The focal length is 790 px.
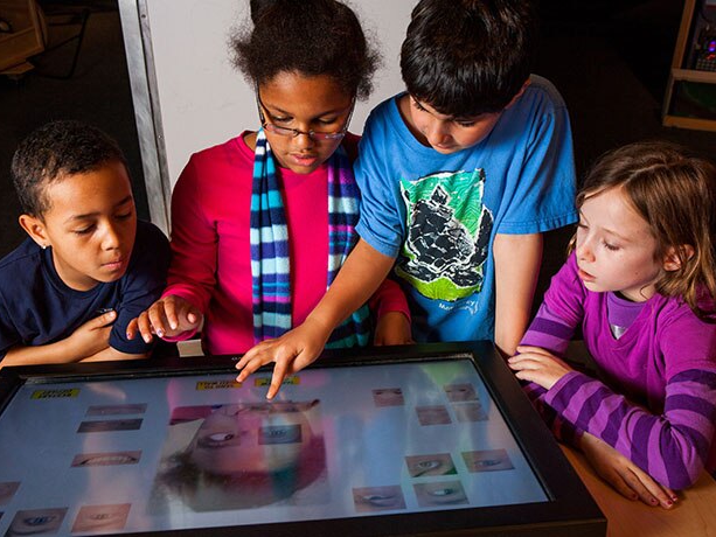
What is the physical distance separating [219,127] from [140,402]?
1427mm

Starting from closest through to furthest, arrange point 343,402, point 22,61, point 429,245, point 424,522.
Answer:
1. point 424,522
2. point 343,402
3. point 429,245
4. point 22,61

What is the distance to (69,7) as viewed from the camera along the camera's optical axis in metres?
6.25

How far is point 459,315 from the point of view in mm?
1392

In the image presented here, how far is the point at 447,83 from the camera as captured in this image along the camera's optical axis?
3.39 ft

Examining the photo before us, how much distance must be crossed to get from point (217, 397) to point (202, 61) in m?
1.42

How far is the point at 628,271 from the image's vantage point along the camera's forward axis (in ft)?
3.70

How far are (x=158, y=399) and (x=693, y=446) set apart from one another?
69cm

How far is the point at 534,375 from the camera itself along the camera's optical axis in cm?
115

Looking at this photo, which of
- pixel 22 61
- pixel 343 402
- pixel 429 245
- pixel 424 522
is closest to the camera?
pixel 424 522

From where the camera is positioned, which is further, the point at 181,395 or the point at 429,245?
the point at 429,245

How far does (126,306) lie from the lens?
4.22 ft

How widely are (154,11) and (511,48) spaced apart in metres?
1.38

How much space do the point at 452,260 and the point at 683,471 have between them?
48cm

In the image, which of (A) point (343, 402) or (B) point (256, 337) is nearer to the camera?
(A) point (343, 402)

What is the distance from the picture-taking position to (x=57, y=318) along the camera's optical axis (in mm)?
1279

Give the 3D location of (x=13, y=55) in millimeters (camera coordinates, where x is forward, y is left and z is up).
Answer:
(4927, 2176, 1347)

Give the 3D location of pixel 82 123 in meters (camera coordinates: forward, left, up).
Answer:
(1.28, 0.45, 0.24)

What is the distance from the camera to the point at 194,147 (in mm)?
2334

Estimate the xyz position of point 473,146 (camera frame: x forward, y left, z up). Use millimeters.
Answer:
(1210, -177, 187)

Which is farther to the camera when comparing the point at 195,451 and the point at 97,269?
the point at 97,269

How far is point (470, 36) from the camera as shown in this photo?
1033mm

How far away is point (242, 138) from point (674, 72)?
357cm
